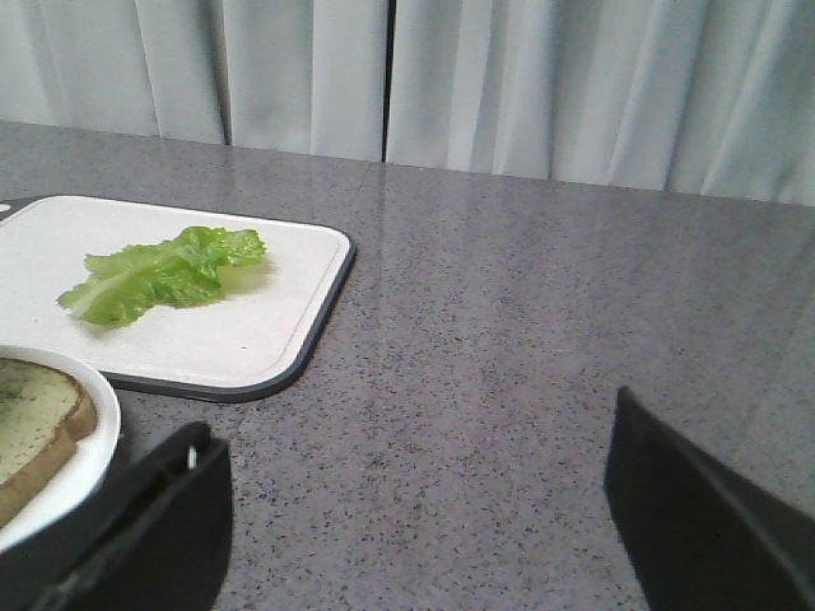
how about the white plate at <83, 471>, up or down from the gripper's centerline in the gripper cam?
down

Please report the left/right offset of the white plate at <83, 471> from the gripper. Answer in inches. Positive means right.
-6.6

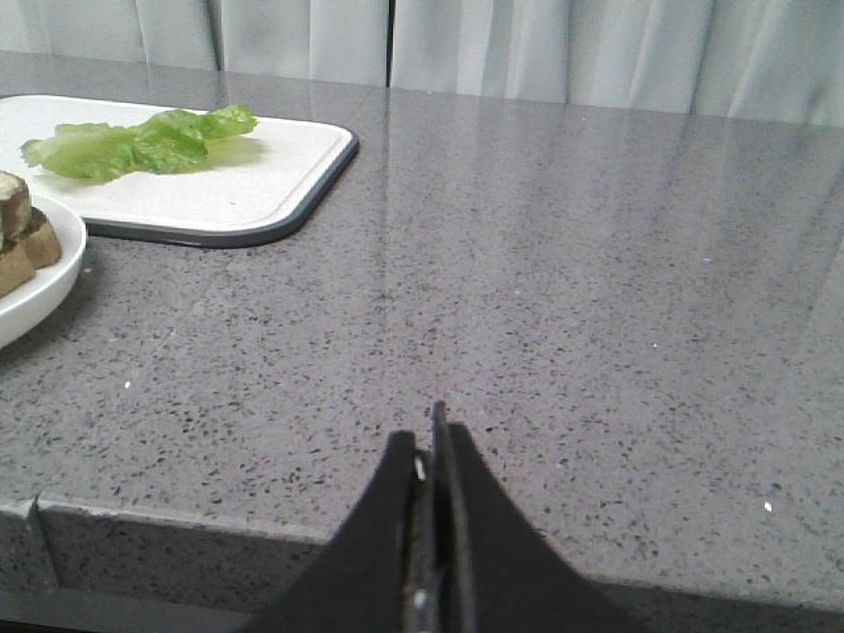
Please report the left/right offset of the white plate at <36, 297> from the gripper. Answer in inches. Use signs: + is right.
-5.9

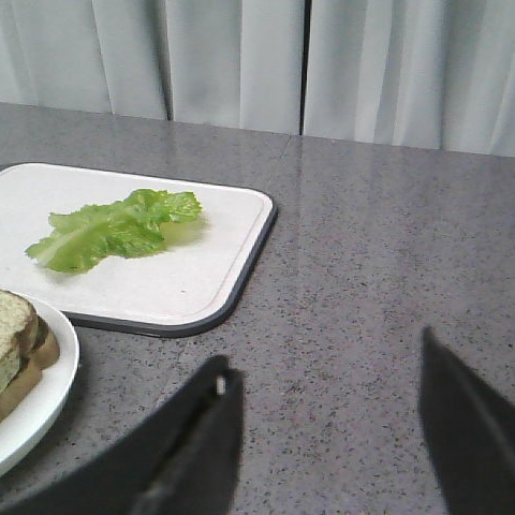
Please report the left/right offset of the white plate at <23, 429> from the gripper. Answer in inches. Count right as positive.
-6.7

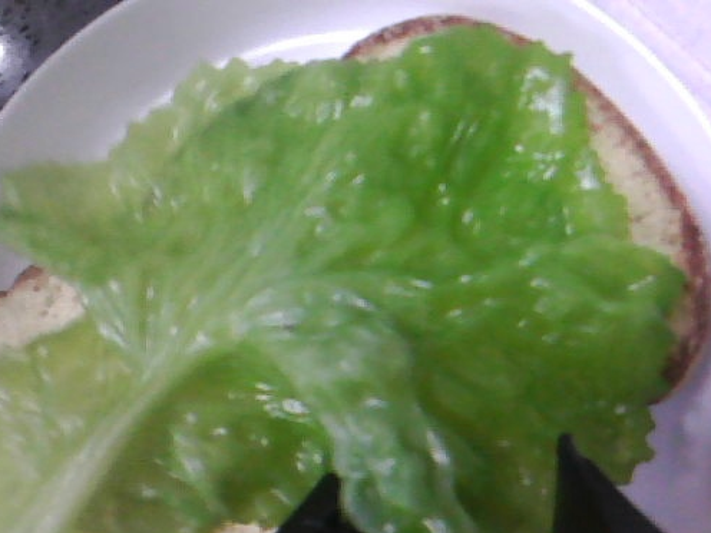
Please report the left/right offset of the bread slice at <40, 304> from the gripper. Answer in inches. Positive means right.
-3.5

